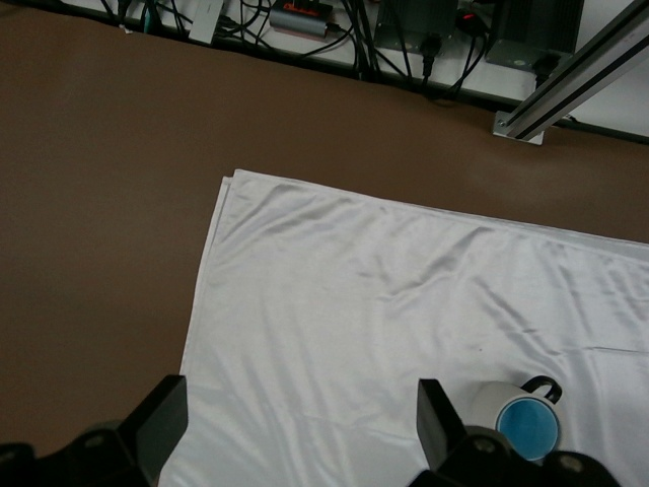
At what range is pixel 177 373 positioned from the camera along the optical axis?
1.935 ft

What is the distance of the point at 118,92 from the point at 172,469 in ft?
1.952

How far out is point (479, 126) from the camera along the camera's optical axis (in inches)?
24.76

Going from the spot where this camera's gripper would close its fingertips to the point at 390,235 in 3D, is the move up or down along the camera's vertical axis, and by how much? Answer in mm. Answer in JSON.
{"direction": "up", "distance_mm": 81}

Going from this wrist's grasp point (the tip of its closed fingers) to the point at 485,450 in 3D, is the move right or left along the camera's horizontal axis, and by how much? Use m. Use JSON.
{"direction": "right", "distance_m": 0.051}

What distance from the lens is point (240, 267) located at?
23.84 inches

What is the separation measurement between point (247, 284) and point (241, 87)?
32.0 centimetres

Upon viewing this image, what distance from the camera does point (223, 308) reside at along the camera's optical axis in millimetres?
599

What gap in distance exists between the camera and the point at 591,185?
24.34 inches

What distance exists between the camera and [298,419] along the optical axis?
0.581 metres

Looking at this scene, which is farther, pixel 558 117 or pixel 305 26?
pixel 305 26

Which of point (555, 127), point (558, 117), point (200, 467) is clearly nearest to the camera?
point (558, 117)

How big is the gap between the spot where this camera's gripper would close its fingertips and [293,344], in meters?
0.439

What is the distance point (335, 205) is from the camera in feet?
2.014

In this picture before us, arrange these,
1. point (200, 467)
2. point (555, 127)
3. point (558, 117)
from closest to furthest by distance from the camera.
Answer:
point (558, 117) → point (200, 467) → point (555, 127)

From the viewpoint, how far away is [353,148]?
0.626 m

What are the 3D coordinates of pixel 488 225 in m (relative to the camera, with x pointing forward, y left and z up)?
(0.611, -0.250, 0.035)

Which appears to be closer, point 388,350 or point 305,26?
point 388,350

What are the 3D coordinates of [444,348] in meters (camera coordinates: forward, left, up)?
(0.591, -0.176, -0.152)

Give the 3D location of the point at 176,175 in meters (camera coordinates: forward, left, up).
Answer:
(0.623, 0.240, 0.116)

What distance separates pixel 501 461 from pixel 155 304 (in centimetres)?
59.0

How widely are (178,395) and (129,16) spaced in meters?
0.736

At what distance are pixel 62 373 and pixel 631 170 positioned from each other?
37.04 inches

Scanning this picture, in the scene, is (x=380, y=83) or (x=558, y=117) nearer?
(x=558, y=117)

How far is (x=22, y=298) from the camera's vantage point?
0.602m

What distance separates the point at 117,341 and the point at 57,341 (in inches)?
3.63

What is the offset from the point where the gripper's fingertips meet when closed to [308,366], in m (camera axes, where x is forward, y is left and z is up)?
(0.425, 0.018, -0.116)
